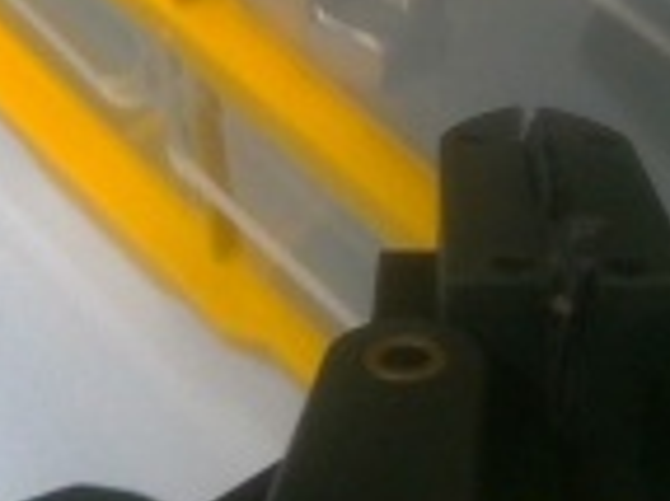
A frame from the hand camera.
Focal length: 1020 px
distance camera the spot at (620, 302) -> around 8.0cm
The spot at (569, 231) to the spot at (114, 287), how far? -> around 19.5cm
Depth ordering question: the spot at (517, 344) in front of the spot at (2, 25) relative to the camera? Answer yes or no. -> yes
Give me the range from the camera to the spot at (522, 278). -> around 8.3cm
